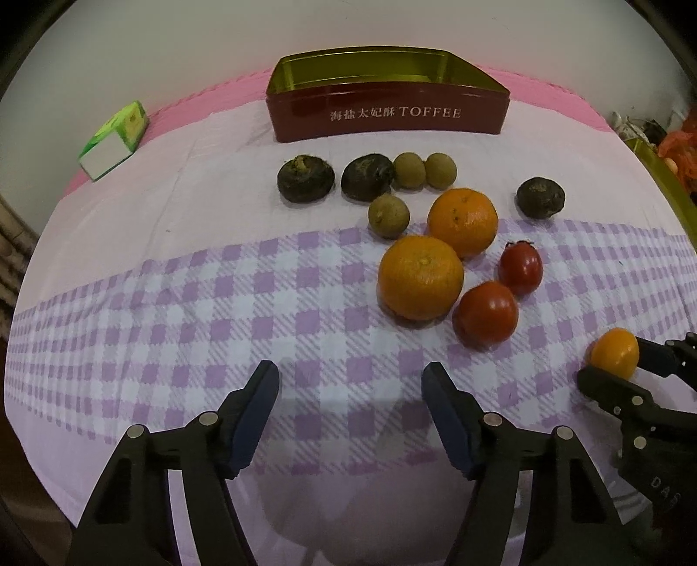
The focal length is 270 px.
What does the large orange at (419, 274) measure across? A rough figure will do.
4 cm
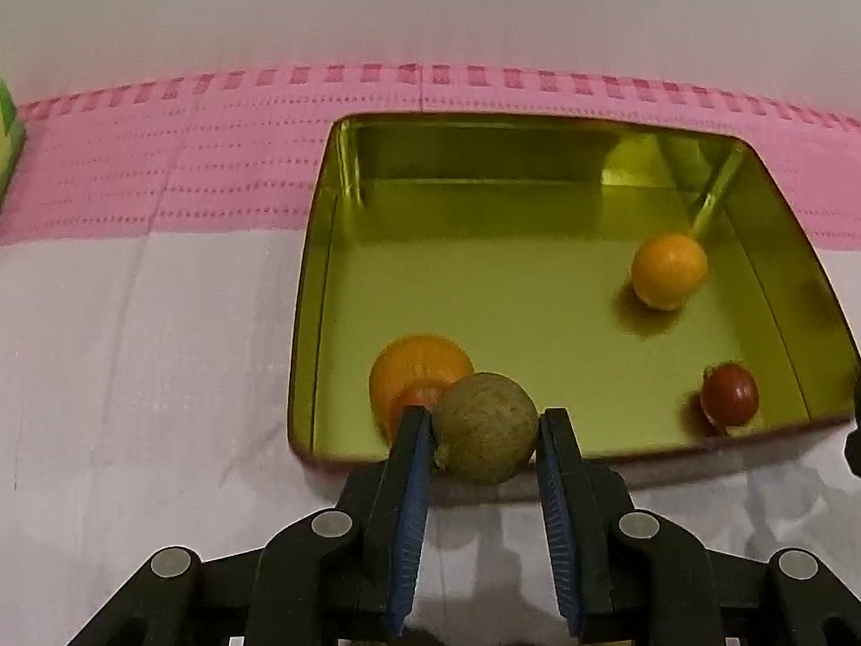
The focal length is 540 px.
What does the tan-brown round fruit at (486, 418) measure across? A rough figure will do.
2 cm
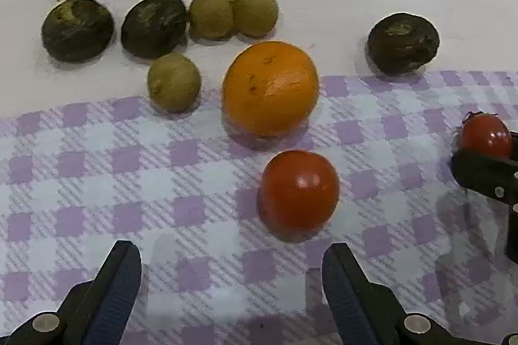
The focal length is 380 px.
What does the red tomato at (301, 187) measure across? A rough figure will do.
3 cm
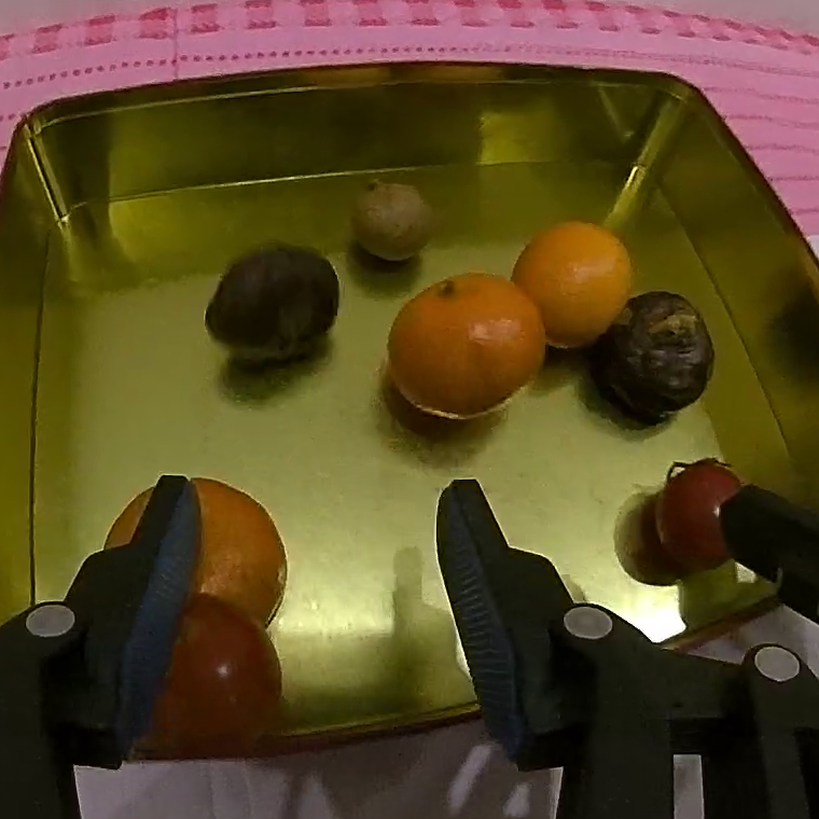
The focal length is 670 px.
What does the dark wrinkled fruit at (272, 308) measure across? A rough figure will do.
3 cm
